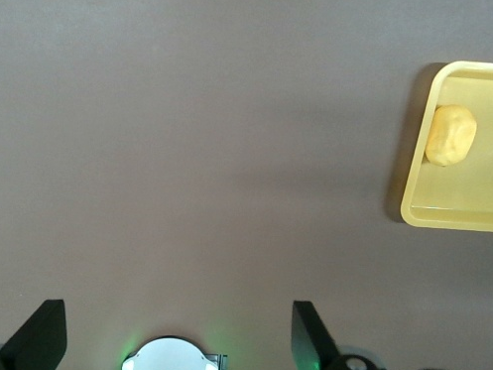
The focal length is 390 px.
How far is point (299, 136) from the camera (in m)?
0.600
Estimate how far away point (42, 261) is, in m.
0.684
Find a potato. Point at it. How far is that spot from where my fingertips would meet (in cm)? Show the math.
Where the fingertips would meet: at (179, 326), depth ≈ 16.4 cm
Potato: at (450, 133), depth ≈ 55.2 cm
Forward = object depth - fingertip depth = 55.2 - 16.4 = 38.8 cm
Right of the fingertips ≈ 36.9 cm
Down from the fingertips ≈ -13.1 cm
Distance = √(forward² + right² + down²) = √(38.8² + 36.9² + (-13.1)²) = 55.1 cm
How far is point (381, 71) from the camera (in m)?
0.567
